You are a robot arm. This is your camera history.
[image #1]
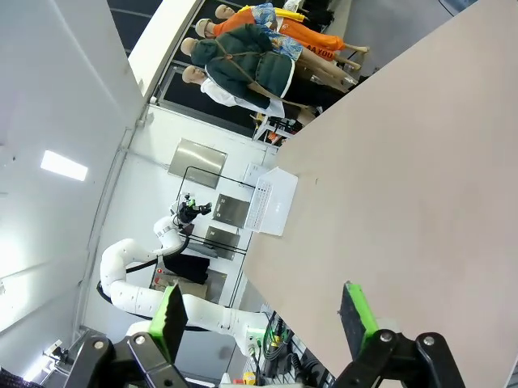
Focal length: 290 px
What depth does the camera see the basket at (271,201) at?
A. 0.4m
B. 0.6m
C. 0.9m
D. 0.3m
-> C.
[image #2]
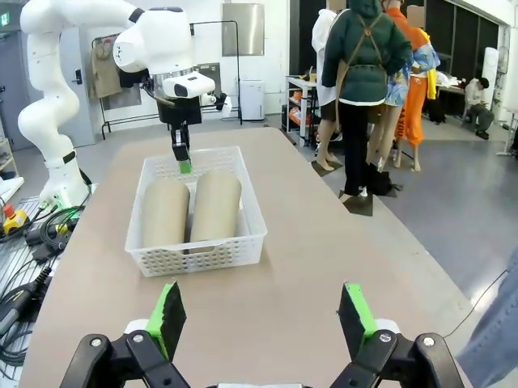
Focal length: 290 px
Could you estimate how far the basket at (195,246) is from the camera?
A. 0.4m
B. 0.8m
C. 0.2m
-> A.
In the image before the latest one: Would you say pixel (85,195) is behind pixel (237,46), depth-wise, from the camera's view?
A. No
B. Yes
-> B.
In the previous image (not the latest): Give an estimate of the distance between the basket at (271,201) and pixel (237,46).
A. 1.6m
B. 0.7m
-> A.
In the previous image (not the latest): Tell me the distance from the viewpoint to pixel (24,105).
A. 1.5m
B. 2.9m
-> A.
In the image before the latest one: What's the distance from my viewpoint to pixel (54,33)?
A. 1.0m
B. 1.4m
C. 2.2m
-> B.
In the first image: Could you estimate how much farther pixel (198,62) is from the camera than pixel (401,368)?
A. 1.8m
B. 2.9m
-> A.
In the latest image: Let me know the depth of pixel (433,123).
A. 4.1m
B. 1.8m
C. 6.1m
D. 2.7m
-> A.
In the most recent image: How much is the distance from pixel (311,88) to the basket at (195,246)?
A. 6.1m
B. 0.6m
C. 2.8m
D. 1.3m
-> C.
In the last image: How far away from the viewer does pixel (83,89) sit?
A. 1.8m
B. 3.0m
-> B.
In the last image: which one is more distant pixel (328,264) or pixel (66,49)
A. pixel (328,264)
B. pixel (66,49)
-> B.
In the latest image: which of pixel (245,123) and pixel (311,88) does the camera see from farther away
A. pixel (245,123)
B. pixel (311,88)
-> A.
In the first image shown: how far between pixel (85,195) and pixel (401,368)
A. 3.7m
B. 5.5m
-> A.
